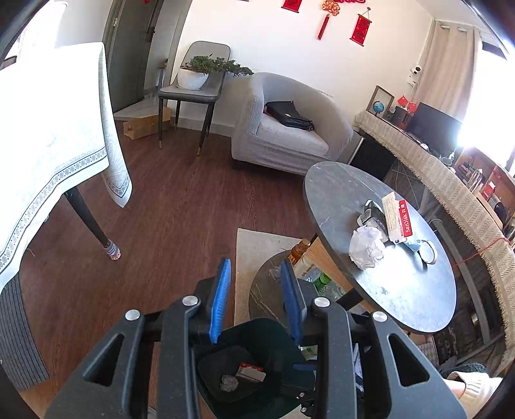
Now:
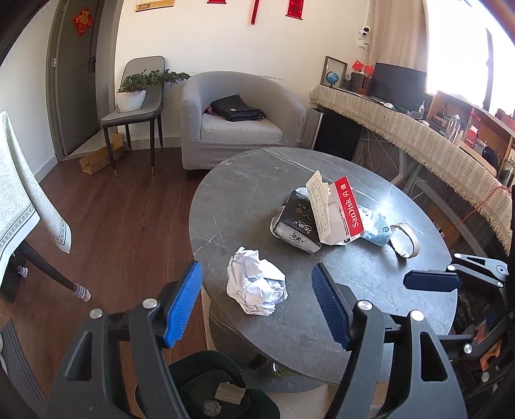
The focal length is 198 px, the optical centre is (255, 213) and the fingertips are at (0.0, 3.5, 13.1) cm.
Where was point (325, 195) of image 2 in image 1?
[395, 208]
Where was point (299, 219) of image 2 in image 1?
[379, 219]
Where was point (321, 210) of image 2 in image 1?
[392, 216]
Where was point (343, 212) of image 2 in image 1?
[401, 221]
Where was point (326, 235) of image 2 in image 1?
[394, 232]
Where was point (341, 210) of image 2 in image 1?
[399, 220]
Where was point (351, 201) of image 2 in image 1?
[406, 216]
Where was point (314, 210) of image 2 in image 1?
[387, 216]
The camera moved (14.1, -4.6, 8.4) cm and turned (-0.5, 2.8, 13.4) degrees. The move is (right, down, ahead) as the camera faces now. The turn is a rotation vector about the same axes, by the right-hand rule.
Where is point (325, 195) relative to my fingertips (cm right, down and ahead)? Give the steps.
In image 1: (395, 208)
Lens distortion: too large to triangulate
Depth ≈ 19.9 cm
Right of the camera ≈ 7.3 cm
Down from the camera ≈ -1.9 cm
Offset = (right, down, depth) - fingertips = (7.3, -1.9, 19.9) - (0.0, 3.5, 13.1) = (7.3, -5.4, 6.8) cm
Between the fingers? no
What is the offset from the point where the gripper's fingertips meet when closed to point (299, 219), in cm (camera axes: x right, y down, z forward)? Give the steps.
In image 1: (379, 219)
Lens distortion: too large to triangulate
Depth ≈ 20.9 cm
Right of the camera = (x - centre x) · depth / focal length = (299 - 255) · 20.9 / 198 = 4.6 cm
Down from the camera = (y - centre y) · depth / focal length = (219 - 213) · 20.9 / 198 = 0.6 cm
Offset = (right, down, depth) - fingertips = (4.6, 0.6, 20.9) - (0.0, 3.5, 13.1) = (4.6, -2.9, 7.8) cm
Between the fingers? no
